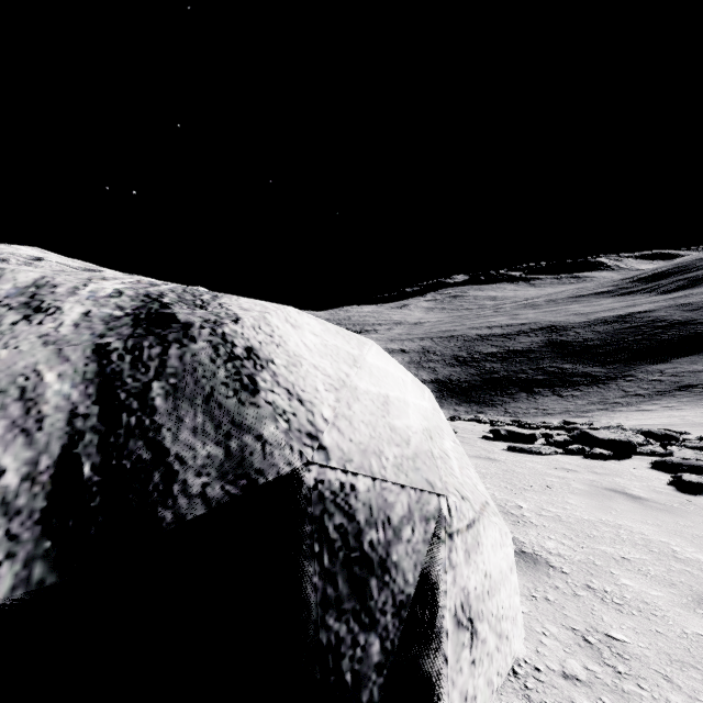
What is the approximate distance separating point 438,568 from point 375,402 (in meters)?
0.91

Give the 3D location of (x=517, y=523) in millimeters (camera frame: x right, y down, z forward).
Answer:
(1749, 1806, 3693)

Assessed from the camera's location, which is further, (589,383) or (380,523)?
(589,383)

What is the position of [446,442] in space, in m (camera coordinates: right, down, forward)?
(0.64, 0.61, 2.37)

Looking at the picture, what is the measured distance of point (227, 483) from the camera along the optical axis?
1469mm

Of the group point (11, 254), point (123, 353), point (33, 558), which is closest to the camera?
point (33, 558)

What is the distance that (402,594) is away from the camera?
5.16 feet

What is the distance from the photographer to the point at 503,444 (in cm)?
920

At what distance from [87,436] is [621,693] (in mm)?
2782

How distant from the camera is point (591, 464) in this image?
7.02m

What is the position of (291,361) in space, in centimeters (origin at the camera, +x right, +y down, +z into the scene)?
(-36, 6, 212)

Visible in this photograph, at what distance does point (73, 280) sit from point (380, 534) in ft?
7.45

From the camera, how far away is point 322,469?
1.61 meters

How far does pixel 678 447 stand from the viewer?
31.4 feet

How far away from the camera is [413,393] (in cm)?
255

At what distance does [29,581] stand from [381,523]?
4.25ft

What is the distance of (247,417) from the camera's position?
1668 mm

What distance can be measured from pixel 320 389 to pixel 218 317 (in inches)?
30.3

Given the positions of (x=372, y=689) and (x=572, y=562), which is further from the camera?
(x=572, y=562)

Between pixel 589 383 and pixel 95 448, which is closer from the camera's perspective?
pixel 95 448

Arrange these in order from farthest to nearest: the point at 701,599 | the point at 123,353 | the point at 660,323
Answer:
1. the point at 660,323
2. the point at 701,599
3. the point at 123,353

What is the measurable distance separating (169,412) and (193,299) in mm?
1041

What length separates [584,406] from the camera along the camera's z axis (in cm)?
4791
